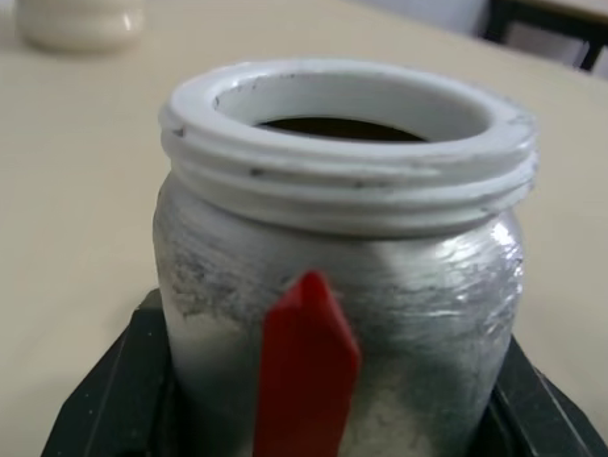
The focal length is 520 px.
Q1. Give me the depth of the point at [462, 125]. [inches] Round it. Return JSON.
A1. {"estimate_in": 3}

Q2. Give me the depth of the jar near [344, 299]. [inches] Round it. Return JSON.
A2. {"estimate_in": 2}

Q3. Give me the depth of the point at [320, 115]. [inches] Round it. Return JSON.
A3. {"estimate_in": 3}

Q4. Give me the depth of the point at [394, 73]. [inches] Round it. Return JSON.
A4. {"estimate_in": 3}

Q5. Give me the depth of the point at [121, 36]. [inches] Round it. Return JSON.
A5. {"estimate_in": 17}

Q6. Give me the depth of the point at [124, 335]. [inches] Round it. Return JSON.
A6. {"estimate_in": 3}

